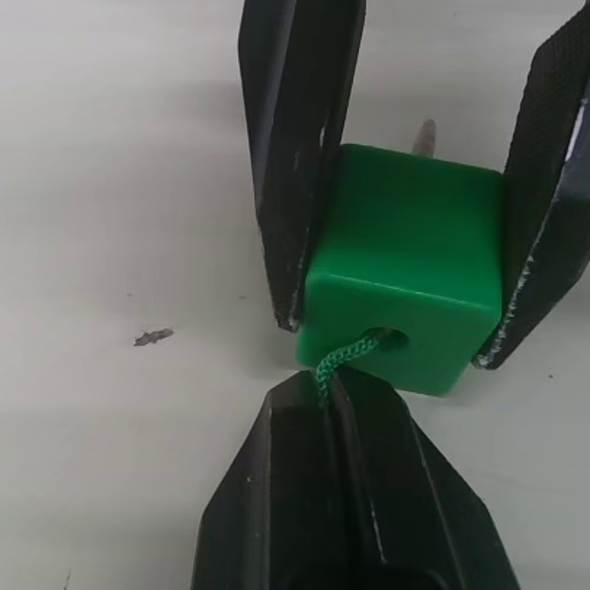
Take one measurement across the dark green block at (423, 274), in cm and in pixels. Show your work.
Real size: about 2.6 cm
Edges: (313, 253), (501, 290)
Size in pixels = sqrt((501 - 313)^2 + (290 - 253)^2) = 192 px
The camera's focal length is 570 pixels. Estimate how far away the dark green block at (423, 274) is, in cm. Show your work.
Distance = focal length * real size / size in pixels = 570 * 2.6 / 192 = 7.7 cm
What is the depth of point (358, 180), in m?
0.09
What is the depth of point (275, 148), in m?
0.07
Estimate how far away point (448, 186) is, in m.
0.09
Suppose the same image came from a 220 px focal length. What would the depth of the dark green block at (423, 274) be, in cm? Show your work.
Distance = focal length * real size / size in pixels = 220 * 2.6 / 192 = 3.0 cm
